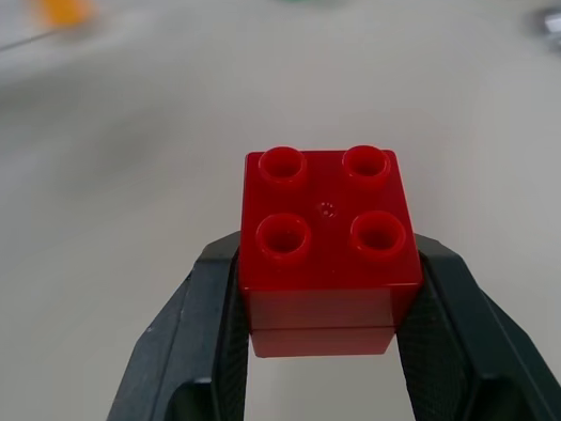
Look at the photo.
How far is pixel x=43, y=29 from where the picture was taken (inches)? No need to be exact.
~15 inches
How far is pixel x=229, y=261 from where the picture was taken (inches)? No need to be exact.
~3 inches
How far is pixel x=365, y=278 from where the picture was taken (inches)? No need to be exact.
~3 inches
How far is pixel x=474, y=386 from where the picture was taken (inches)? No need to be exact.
~2 inches
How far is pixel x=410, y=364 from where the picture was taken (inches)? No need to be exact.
~3 inches
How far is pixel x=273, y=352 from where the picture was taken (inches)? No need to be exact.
~4 inches
